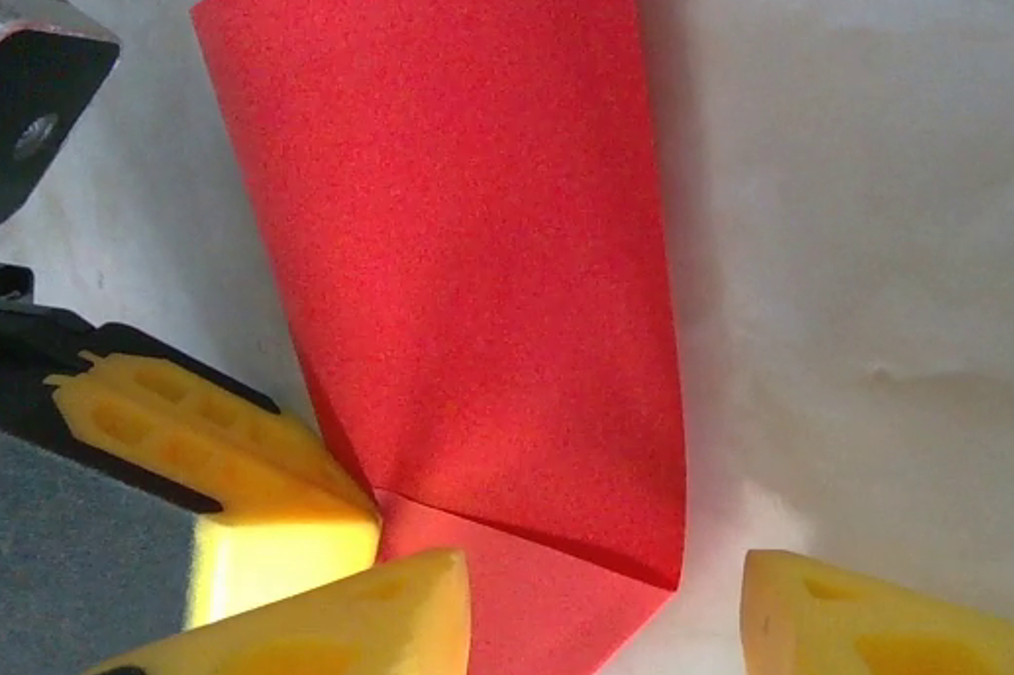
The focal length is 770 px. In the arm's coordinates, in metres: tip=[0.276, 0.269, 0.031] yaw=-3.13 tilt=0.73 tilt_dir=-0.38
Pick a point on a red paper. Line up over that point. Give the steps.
Red paper: pixel (430, 81)
Where the gripper would land: (701, 524)
Gap right in the image ≈ -0.048 m
Gap up in the image ≈ 0.063 m
Image right, in the arm's axes = (cos(yaw), sin(yaw)) = (cos(-3.13), sin(-3.13)) = (-1.000, -0.012)
Image up, in the arm's axes = (-sin(yaw), cos(yaw)) = (0.012, -1.000)
Move = gap right × image right + gap up × image up = -0.048 × (-1.000, -0.012) + 0.063 × (0.012, -1.000) = (0.049, -0.062) m
Target = tip + move = (0.276, 0.269) + (0.049, -0.062) = (0.325, 0.207) m
Distance to move = √(0.049² + (-0.062)²) = 0.079 m
Lined up before the move (within 0.02 m)? 0.079 ≥ 0.02, so no
